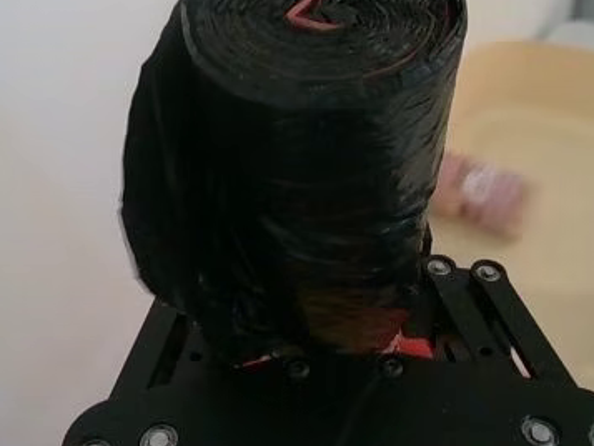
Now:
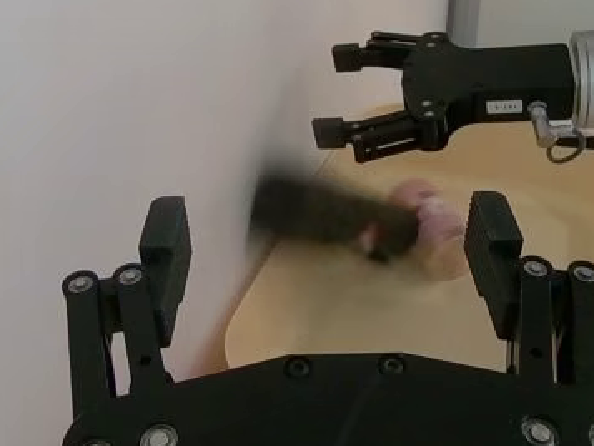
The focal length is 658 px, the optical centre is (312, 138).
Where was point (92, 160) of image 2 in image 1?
hidden
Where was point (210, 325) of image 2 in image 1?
hidden
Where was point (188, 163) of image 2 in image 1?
hidden
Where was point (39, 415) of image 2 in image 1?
hidden
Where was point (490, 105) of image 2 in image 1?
moved
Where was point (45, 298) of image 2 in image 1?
hidden
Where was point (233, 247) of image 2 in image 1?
hidden
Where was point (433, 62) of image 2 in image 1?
moved
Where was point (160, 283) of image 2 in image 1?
on the gripper
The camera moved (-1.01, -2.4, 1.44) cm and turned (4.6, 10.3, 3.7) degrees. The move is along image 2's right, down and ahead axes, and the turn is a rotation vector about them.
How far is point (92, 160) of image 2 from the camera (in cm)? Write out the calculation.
In image 1: hidden, so can't triangulate
Depth ≈ 31.7 cm
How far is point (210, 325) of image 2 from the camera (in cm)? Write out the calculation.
In image 1: hidden, so can't triangulate
Depth ≈ 43.5 cm
